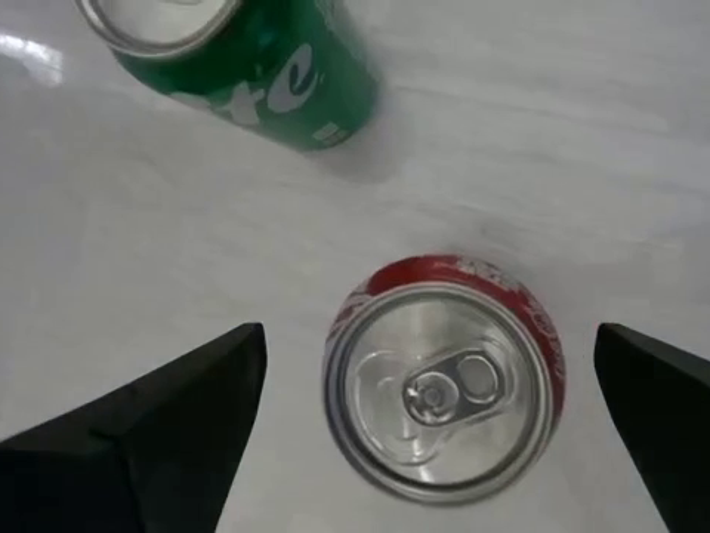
Wrist camera view: which way, up or down, to aim the gripper at the red Coca-Cola can at x=441, y=388?
down
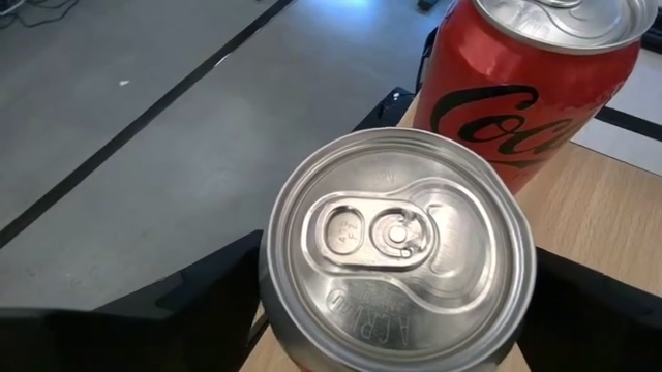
Wrist camera view: which way, up or down, to aim the gripper at the red can at x=522, y=93?
up
